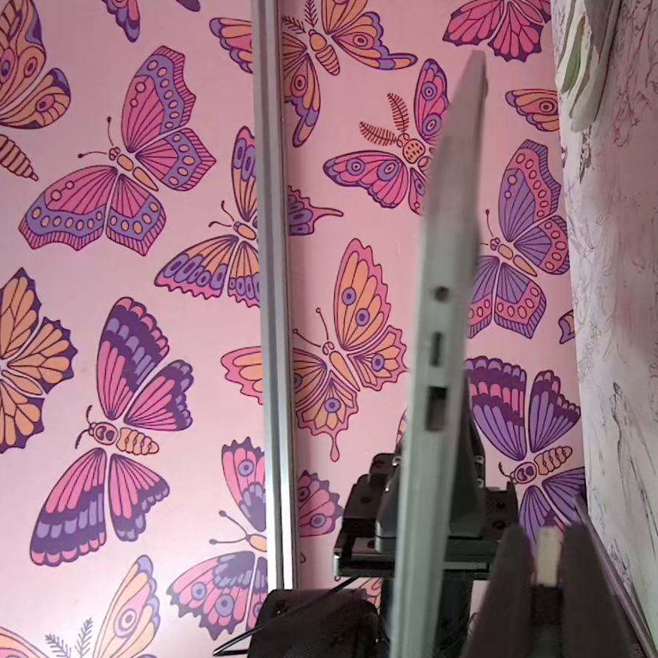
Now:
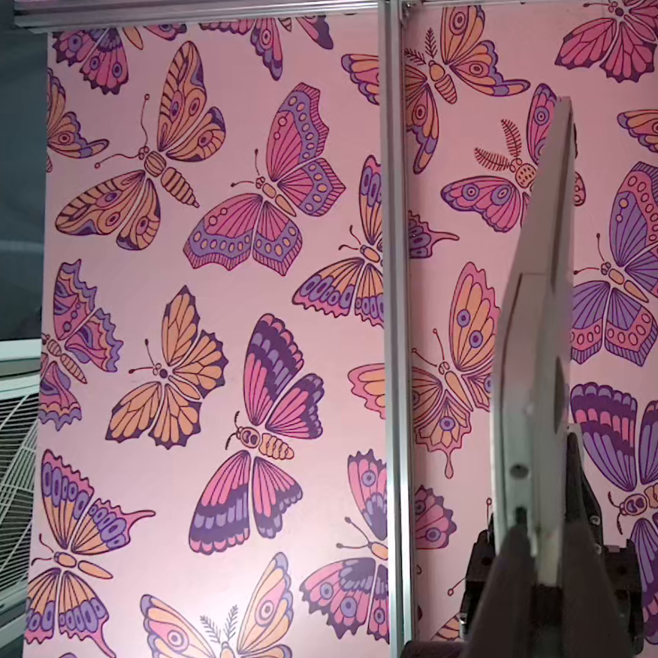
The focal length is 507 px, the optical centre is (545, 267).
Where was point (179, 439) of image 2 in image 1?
[17, 440]
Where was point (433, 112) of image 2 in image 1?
[314, 83]
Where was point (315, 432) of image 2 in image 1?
[183, 423]
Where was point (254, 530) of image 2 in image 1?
[111, 534]
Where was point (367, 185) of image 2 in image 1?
[241, 158]
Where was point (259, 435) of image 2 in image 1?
[117, 430]
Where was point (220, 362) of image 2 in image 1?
[67, 352]
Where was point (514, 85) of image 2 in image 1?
[400, 59]
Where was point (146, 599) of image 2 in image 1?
out of view
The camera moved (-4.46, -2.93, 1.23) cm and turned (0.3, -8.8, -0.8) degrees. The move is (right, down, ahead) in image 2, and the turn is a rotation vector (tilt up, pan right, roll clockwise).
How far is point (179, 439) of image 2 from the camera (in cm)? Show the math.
In image 1: (17, 440)
Lens distortion: small, but non-square pixels can throw off triangulation
Depth: about 73.0 cm
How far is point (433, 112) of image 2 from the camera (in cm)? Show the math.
In image 1: (314, 83)
Lens distortion: small, but non-square pixels can throw off triangulation
Depth: about 74.4 cm
